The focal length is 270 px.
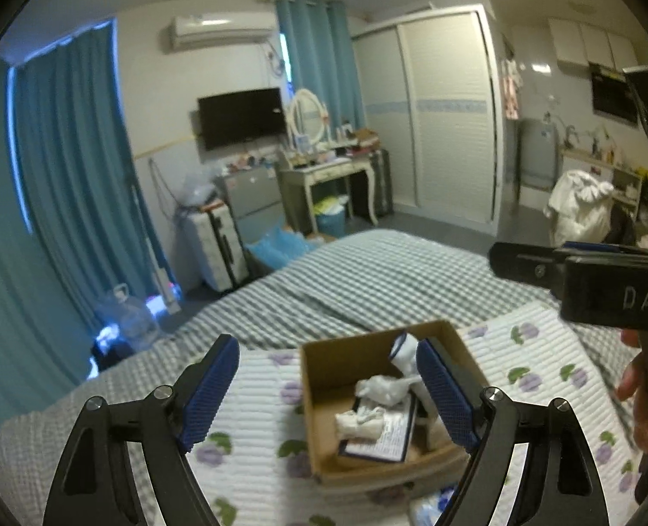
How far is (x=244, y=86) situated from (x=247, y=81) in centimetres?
6.3

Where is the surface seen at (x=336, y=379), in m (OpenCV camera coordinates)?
(0.018, 0.171, 0.363)

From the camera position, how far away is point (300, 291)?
597 mm

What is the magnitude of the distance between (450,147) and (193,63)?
7.296ft

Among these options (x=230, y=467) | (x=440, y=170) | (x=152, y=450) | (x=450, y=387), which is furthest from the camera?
(x=440, y=170)

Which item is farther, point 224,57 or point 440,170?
point 440,170

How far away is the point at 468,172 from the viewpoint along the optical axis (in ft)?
6.392

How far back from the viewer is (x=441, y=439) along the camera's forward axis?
0.255 meters

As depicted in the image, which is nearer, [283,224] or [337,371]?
[337,371]

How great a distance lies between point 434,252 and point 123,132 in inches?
80.38

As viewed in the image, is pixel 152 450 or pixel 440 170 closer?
pixel 152 450

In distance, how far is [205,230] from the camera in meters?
1.545

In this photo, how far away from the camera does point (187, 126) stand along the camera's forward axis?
1584 millimetres

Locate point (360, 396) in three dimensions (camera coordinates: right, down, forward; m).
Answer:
(0.046, 0.168, 0.304)

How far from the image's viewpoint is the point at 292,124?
2.057 m

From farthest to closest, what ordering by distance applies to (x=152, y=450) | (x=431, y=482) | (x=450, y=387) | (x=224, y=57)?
1. (x=224, y=57)
2. (x=431, y=482)
3. (x=450, y=387)
4. (x=152, y=450)

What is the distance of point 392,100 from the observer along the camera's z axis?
85.91 inches

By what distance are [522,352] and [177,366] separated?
2.084 ft

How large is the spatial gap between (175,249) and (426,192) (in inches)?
90.25

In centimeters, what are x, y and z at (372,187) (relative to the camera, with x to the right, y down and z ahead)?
(44.5, -70.2, 236.6)

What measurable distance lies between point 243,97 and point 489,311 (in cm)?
210.1

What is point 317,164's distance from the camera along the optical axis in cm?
204.2

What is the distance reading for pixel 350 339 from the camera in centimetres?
33.8
